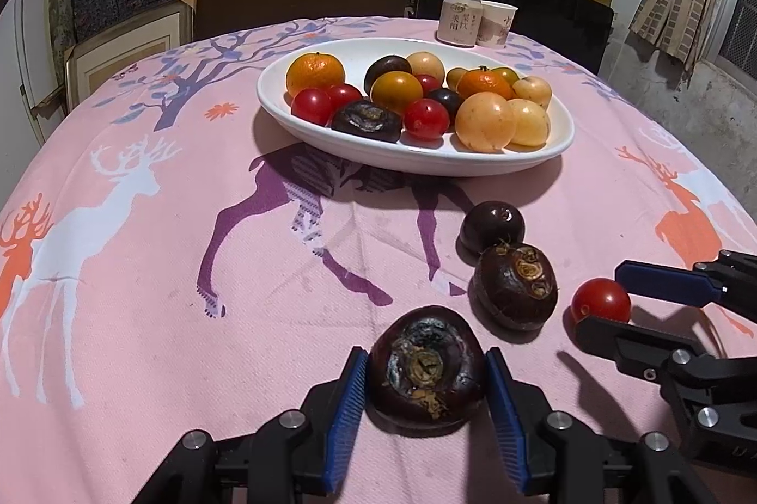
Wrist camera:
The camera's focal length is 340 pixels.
What's the minimum gripper opening that fits around the dark wrinkled fruit at (425,376)?
A. 2 centimetres
B. 4 centimetres
C. 9 centimetres
Answer:
B
Measure the red cherry tomato at (425,118) to the white oval plate at (443,160), straight line.
A. 6 centimetres
B. 9 centimetres
Answer:
A
Find the distance between the white oval plate at (443,160) and the camera.
A. 16 centimetres
B. 7 centimetres
C. 3 centimetres
D. 36 centimetres
Answer:
A
Give me the range from the camera to the dark wrinkled fruit at (425,376).
A. 3 centimetres
B. 1 centimetre
C. 5 centimetres
D. 11 centimetres
Answer:
D
